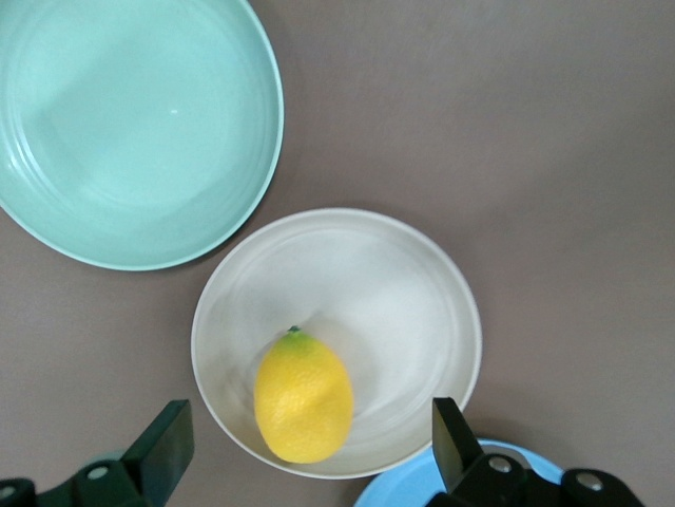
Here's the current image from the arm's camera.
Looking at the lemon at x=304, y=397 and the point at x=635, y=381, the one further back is the point at x=635, y=381.
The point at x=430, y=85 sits 0.268 meters from the camera.
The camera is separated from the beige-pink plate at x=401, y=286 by 0.283 meters.
